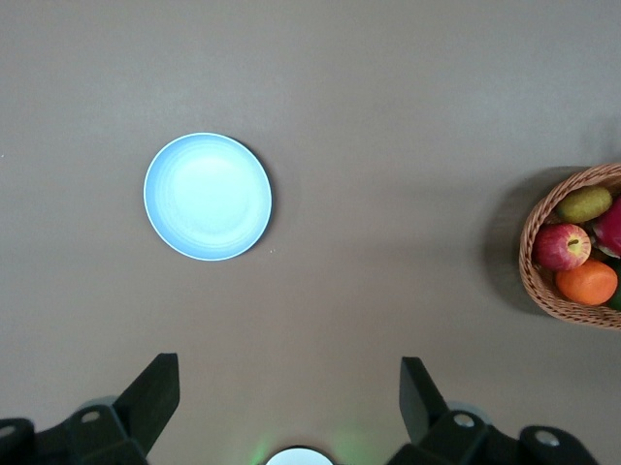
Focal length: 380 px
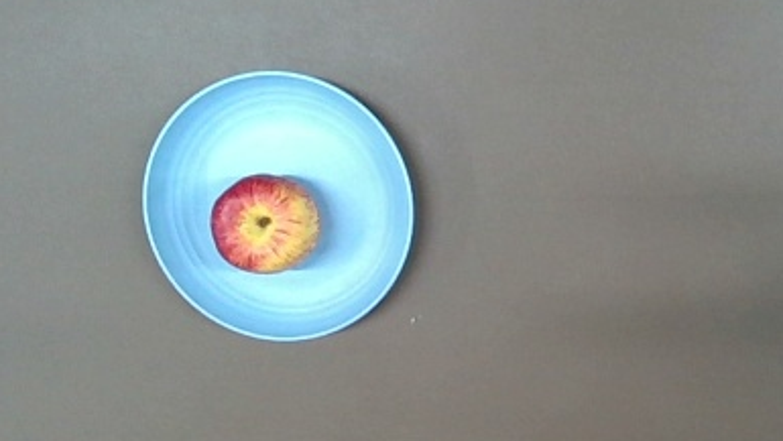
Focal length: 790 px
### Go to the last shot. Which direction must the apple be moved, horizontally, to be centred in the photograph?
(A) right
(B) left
A

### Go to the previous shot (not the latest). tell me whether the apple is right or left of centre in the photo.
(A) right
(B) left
A

